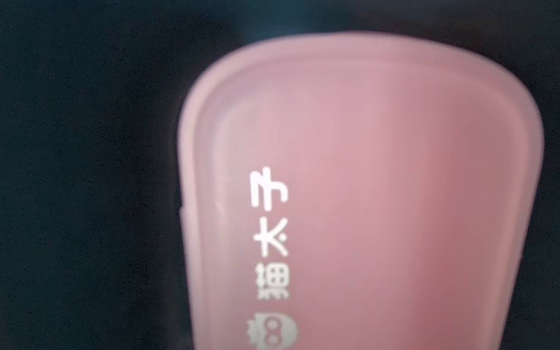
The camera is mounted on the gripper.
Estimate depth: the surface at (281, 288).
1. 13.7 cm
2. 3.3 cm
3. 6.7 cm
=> 3
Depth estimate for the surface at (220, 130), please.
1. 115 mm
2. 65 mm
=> 2
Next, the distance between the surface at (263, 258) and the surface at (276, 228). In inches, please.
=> 0.3 in
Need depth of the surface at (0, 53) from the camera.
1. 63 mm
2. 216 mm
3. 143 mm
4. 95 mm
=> 1
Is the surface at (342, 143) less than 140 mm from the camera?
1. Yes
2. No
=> 1
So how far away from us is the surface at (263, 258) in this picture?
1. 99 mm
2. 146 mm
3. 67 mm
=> 3
